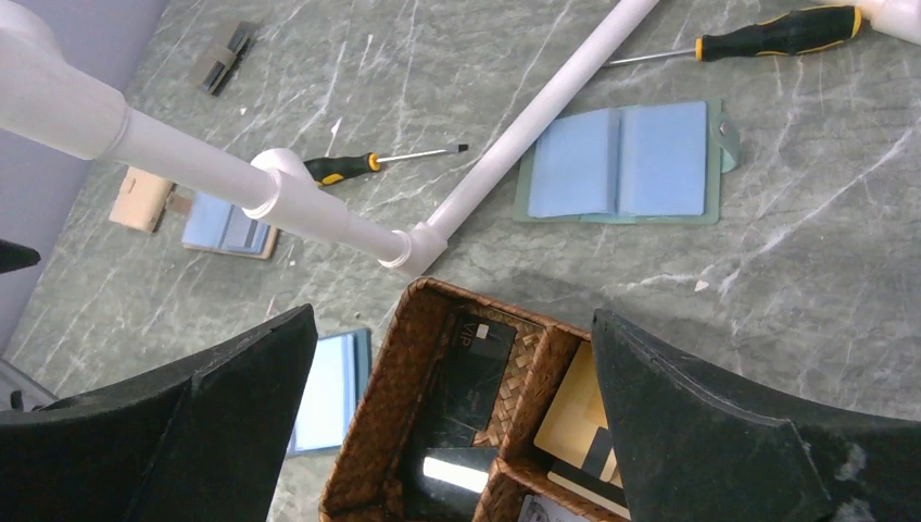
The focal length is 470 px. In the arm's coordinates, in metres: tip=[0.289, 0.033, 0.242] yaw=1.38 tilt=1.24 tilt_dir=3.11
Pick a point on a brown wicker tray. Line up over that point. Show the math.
Brown wicker tray: pixel (363, 494)
Spot straight below the gripper: (592, 378)
Gap right in the image ≈ -0.178 m
Gap up in the image ≈ -0.084 m
Image right, in the arm's axes = (cos(yaw), sin(yaw)) = (cos(1.38), sin(1.38)) = (0.190, 0.982)
Image up, in the arm's axes = (-sin(yaw), cos(yaw)) = (-0.982, 0.190)
Move = gap right × image right + gap up × image up = -0.178 × (0.190, 0.982) + (-0.084) × (-0.982, 0.190) = (0.049, -0.191) m
Goal = tip + move = (0.289, 0.033) + (0.049, -0.191) = (0.338, -0.158) m
Length of the move = √(0.049² + (-0.191)²) = 0.197 m
Lined up already (within 0.02 m)? 0.197 ≥ 0.02, so no
